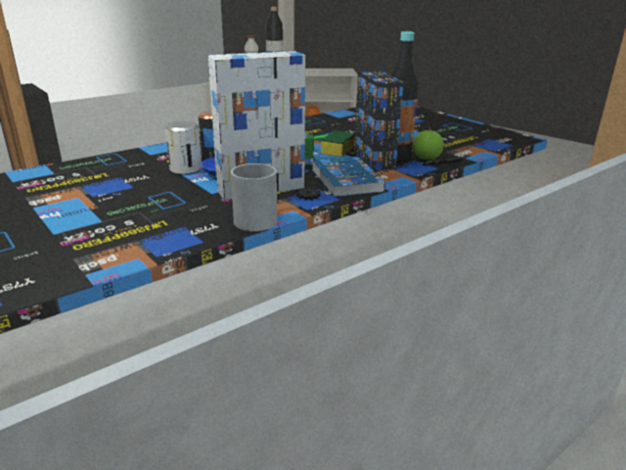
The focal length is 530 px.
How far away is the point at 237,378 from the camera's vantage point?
52.5cm

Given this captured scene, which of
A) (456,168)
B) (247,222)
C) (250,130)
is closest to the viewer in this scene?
(247,222)

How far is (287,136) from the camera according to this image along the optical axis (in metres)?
1.097

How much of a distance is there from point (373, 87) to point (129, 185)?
0.591 m

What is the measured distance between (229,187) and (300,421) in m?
0.591

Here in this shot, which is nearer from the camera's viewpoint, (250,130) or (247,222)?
(247,222)

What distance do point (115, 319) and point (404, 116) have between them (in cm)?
130.5

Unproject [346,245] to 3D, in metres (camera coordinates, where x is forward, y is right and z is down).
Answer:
(2.500, 0.160, 0.049)

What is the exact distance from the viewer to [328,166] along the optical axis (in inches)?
48.14

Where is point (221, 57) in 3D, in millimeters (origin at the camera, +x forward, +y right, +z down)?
(998, -173, -336)

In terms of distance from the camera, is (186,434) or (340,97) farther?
(340,97)

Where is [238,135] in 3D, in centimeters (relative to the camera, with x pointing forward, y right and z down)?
(105.3, -14.9, -19.8)

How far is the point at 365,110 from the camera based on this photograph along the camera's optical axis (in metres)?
1.280

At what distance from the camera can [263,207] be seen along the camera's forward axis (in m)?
0.959

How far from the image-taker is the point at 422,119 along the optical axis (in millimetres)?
1704

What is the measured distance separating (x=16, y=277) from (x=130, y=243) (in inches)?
7.23

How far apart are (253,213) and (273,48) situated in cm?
198.6

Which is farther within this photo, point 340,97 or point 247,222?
point 340,97

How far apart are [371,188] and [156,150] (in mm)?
600

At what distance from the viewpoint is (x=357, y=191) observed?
1139mm

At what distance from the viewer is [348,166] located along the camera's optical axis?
4.019ft

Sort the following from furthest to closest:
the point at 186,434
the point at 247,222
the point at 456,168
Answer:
the point at 456,168, the point at 247,222, the point at 186,434

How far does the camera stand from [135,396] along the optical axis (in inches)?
17.84
